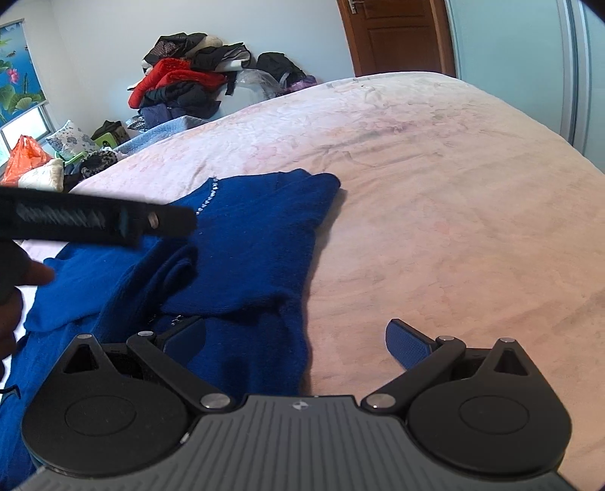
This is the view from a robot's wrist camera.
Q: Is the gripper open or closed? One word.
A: Open
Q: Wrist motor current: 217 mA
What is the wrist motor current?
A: 217 mA
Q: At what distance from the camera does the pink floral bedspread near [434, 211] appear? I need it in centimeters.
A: 19.8 centimetres
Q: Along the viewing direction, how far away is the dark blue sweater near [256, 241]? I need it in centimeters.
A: 21.6 centimetres
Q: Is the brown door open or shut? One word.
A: Shut
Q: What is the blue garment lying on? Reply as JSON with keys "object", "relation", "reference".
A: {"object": "blue garment", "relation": "on", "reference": "bed"}
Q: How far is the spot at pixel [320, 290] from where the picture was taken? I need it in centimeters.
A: 17.7 centimetres
